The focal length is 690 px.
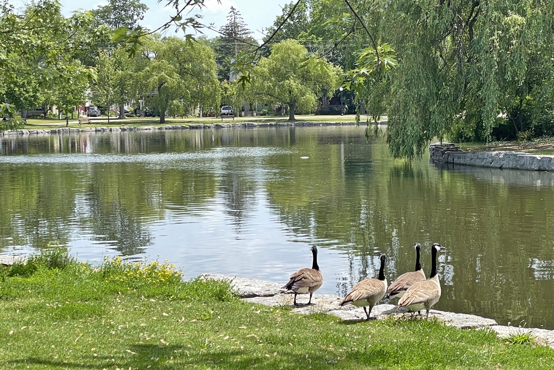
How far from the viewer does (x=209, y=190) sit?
26.5m

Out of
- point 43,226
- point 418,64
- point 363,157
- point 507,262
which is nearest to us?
point 507,262

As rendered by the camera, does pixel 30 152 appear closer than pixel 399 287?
No

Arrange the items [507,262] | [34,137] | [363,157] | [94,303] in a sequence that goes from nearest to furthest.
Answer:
1. [94,303]
2. [507,262]
3. [363,157]
4. [34,137]

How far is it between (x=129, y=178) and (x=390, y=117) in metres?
11.9

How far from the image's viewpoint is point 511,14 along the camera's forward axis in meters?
28.2

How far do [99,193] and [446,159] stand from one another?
17.4m

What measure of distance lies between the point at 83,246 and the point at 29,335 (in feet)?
29.5

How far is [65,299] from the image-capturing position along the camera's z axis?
9.54 m

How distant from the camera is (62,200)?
78.0 feet

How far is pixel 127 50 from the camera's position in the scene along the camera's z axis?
6746mm

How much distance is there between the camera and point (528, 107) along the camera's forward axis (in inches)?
1380

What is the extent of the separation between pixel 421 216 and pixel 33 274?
11869 millimetres

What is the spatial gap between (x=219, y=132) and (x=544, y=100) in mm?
46613

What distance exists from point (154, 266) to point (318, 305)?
2976 millimetres

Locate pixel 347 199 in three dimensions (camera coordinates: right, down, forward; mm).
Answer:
(2373, 487, 23172)

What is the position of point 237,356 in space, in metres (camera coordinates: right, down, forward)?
(-0.41, 1.77, 7.14)

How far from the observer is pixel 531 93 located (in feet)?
103

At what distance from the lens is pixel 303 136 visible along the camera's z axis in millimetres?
62344

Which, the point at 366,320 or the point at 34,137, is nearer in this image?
the point at 366,320

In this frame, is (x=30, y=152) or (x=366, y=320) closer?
(x=366, y=320)

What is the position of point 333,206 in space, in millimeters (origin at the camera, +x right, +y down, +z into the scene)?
(1758, 687, 21688)

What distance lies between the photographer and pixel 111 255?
15555mm
